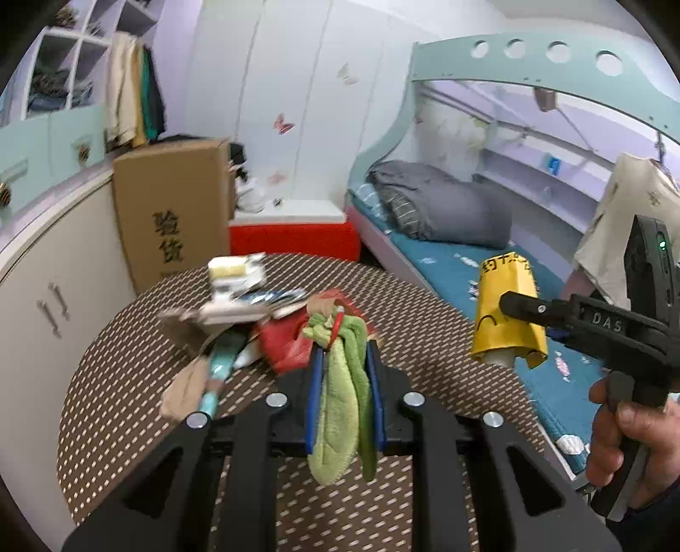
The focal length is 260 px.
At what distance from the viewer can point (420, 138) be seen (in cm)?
162.6

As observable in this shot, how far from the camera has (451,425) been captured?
2.45 inches

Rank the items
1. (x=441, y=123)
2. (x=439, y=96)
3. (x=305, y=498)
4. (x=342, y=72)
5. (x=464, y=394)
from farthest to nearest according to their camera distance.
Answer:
(x=441, y=123) > (x=439, y=96) > (x=342, y=72) > (x=464, y=394) > (x=305, y=498)

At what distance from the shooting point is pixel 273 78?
1127mm

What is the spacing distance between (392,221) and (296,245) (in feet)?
1.804

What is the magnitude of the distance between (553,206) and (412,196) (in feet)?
3.589

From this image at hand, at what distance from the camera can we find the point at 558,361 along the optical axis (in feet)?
2.270

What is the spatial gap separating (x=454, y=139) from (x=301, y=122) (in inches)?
46.68

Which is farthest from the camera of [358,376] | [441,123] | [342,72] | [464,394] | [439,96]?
[441,123]

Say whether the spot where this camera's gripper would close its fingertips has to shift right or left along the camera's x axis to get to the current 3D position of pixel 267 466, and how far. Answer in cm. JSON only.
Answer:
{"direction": "left", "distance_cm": 1.8}

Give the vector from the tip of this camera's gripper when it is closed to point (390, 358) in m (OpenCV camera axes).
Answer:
(0.057, 0.053, 0.163)

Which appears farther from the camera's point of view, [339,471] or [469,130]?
[469,130]

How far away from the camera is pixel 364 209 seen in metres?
1.569

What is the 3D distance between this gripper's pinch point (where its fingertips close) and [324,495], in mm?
138

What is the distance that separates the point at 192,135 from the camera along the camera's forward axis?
116.0cm

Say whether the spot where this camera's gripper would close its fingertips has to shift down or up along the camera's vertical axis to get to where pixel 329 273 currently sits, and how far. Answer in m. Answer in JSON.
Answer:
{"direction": "up", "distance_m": 0.050}

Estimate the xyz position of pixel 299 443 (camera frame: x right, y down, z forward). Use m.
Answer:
(-0.012, 0.045, 0.063)

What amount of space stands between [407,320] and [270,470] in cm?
32.3

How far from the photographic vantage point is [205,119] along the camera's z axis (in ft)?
3.717

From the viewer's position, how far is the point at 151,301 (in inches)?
11.45

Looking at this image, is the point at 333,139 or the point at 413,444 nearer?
the point at 413,444

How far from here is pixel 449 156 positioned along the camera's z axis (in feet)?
5.847

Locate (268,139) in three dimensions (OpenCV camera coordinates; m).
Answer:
(-0.441, -0.862, 1.358)

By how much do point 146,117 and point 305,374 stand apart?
124.7 cm

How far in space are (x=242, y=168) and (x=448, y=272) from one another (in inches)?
47.57

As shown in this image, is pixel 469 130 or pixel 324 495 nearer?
pixel 324 495

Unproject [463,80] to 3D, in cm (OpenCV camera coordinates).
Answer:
(63.3, -105.6, 93.6)
